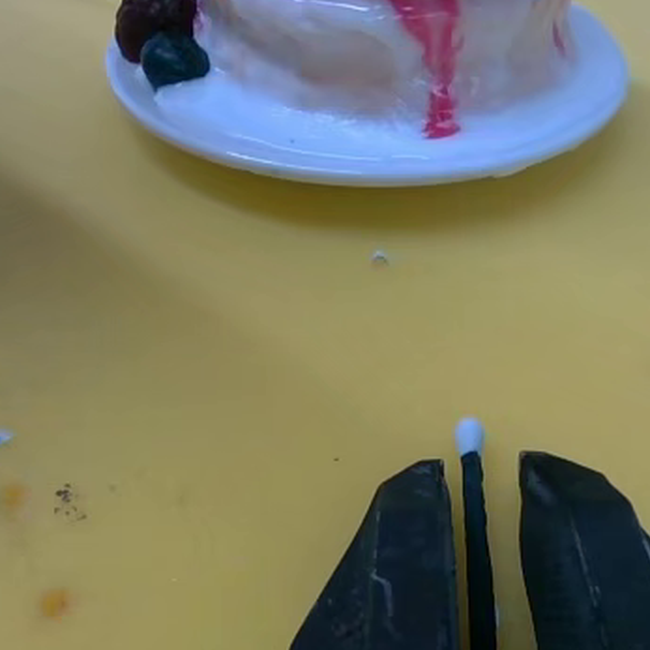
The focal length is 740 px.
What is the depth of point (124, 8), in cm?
16.8
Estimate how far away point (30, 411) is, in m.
0.113
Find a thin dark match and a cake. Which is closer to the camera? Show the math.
Thin dark match: at (482, 602), depth ≈ 9.1 cm
Cake: at (428, 42), depth ≈ 14.1 cm
Comparison: 9.1 < 14.1
Closer: thin dark match
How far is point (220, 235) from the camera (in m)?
0.145
